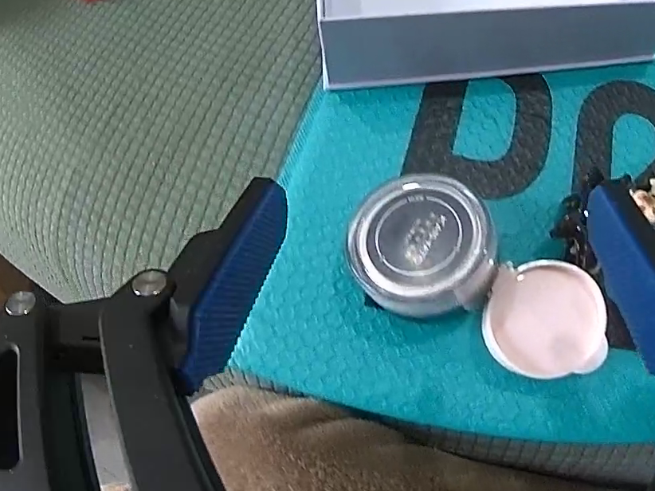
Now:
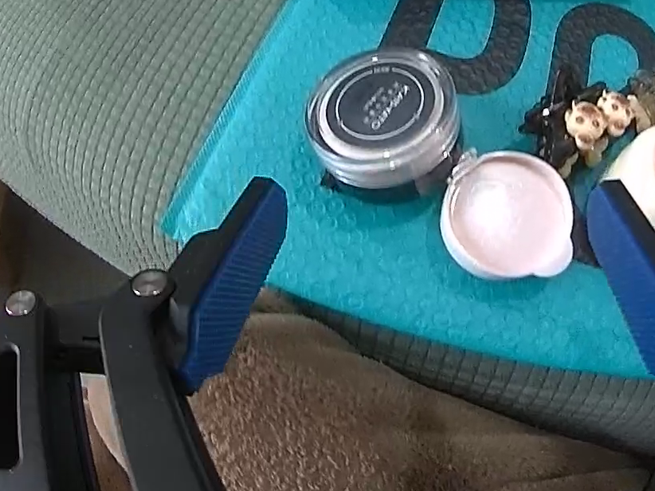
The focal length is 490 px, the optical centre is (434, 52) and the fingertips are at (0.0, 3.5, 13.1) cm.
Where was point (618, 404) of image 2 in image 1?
[652, 462]
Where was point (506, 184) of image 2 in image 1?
[544, 293]
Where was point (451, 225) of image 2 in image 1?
[494, 334]
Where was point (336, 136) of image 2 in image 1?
[379, 272]
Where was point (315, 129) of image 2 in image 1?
[357, 261]
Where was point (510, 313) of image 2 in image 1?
[552, 403]
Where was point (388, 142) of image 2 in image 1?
[431, 277]
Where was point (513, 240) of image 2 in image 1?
[553, 344]
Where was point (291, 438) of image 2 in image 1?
out of view
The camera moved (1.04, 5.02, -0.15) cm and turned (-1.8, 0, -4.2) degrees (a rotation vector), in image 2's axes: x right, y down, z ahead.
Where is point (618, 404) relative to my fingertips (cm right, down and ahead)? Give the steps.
In image 1: (652, 462)
Lens distortion: too large to triangulate
Estimated depth ≈ 17.2 cm
Right of the camera ≈ 8.6 cm
Down from the camera ≈ 16.4 cm
From the fingertips = (right, down, depth) - fingertips = (8.6, 16.4, 17.2) - (0.0, 3.5, 13.1) = (8.6, 12.9, 4.1) cm
Would closing now pinch that exact spot? no
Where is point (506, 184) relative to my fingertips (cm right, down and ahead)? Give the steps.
In image 1: (544, 293)
Lens distortion: too large to triangulate
Estimated depth ≈ 20.8 cm
Right of the camera ≈ 3.2 cm
Down from the camera ≈ 5.8 cm
From the fingertips = (right, down, depth) - fingertips = (3.2, 5.8, 20.8) - (0.0, 3.5, 13.1) = (3.2, 2.3, 7.7) cm
Would closing now pinch that exact spot? no
